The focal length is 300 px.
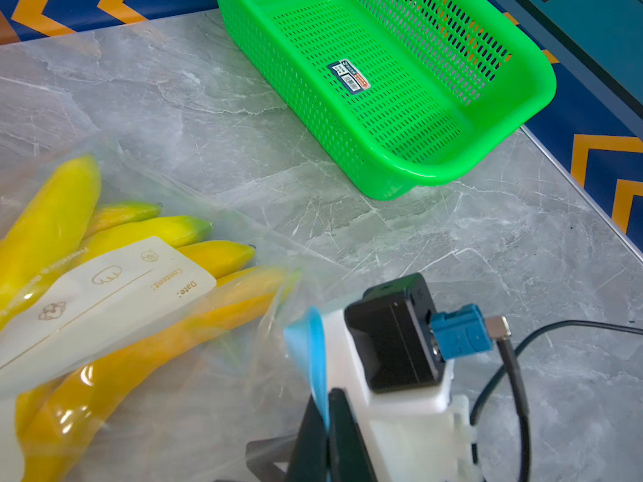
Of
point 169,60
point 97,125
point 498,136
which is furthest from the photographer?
point 169,60

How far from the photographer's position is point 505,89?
0.350 m

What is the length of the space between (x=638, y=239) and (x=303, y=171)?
487 mm

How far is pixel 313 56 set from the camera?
15.31 inches

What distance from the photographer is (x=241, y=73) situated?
36.1cm

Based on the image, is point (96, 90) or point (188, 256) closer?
point (188, 256)

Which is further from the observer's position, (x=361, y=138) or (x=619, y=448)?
(x=619, y=448)

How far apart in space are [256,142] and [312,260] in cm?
13.8

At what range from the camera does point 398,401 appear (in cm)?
10.4

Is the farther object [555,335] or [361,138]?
[555,335]

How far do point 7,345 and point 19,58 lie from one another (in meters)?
0.310

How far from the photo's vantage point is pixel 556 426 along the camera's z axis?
270mm

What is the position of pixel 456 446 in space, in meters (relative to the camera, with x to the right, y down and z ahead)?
(0.048, 0.068, 0.107)

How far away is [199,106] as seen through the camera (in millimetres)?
331

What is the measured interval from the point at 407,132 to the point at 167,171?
0.897ft

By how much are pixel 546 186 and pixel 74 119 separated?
1.776 feet

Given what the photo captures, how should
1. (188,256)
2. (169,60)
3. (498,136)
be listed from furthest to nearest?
(169,60)
(498,136)
(188,256)

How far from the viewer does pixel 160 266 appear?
0.206 metres

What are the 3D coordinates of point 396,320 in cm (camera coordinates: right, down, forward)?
(2.5, 2.5, 10.2)

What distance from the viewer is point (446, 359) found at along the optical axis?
0.106m

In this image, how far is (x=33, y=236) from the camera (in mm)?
191

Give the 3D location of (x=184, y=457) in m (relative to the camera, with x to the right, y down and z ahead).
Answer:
(-0.094, 0.140, 0.215)

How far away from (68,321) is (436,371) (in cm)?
19.5
